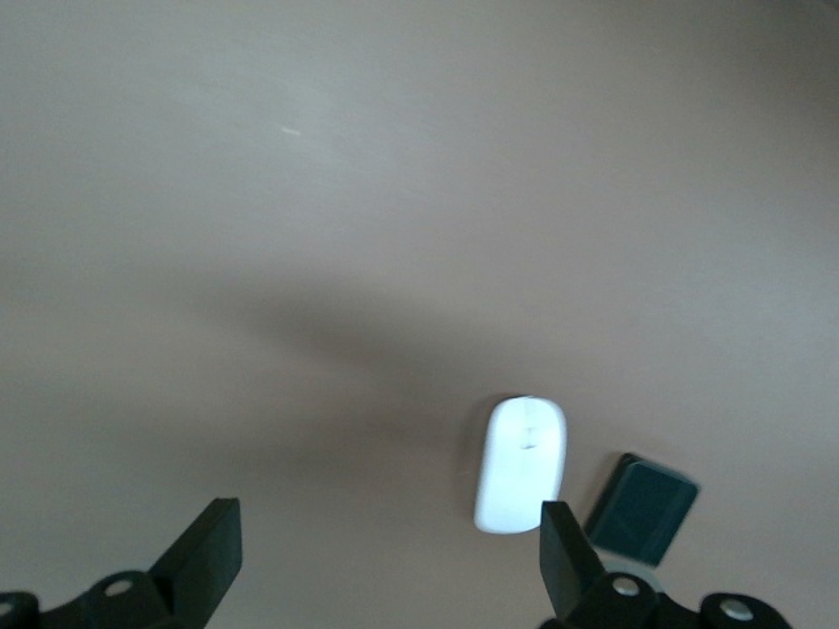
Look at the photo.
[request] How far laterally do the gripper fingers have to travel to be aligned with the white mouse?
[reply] It's 8.5 centimeters right.
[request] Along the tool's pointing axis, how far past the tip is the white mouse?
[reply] 21.5 centimeters.
